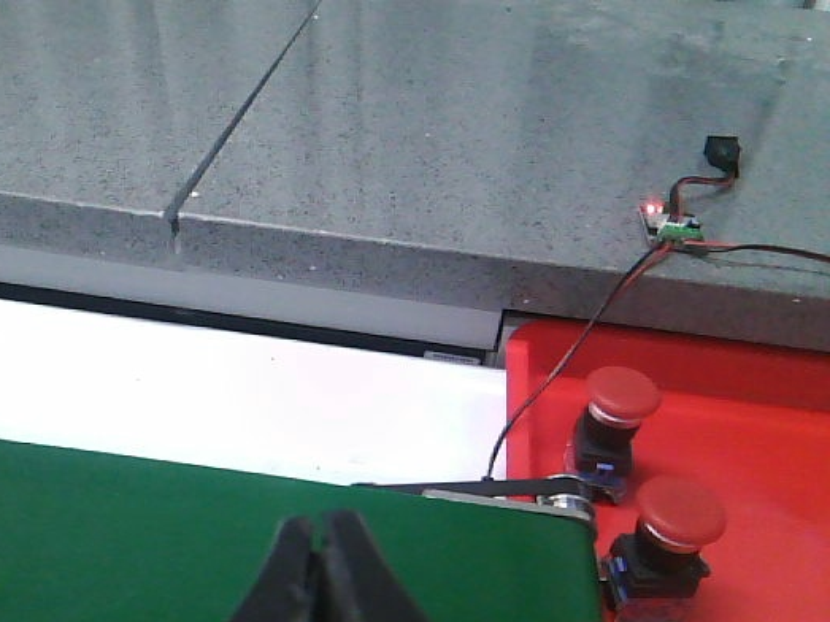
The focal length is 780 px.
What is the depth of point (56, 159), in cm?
55.3
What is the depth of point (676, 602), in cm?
37.5
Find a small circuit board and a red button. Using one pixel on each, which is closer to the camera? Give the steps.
Small circuit board: at (662, 226), depth ≈ 48.3 cm
Red button: at (624, 392), depth ≈ 40.9 cm
Depths: 40.9 < 48.3
Answer: red button
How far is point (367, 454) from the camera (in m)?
0.477
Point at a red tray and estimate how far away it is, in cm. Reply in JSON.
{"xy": [740, 424], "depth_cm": 50.2}
